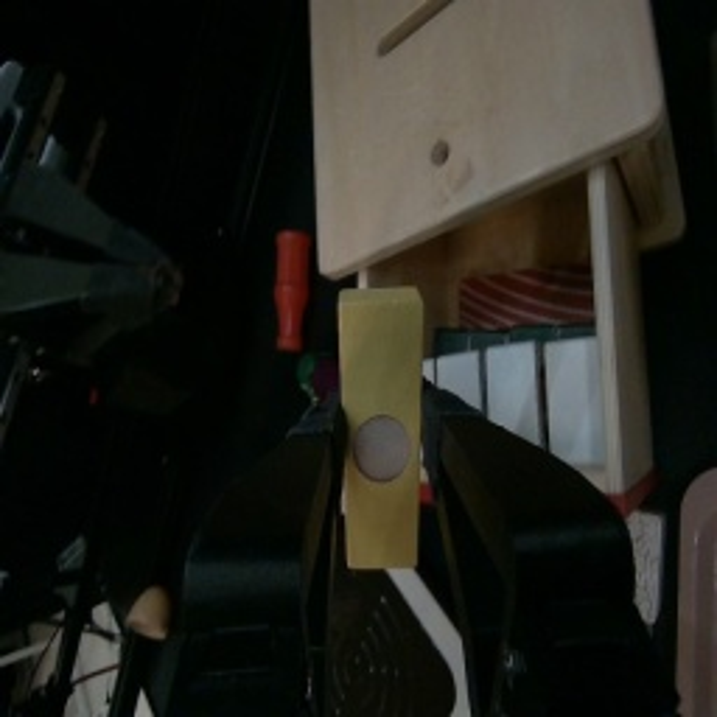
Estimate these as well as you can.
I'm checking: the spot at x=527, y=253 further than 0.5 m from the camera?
Nope.
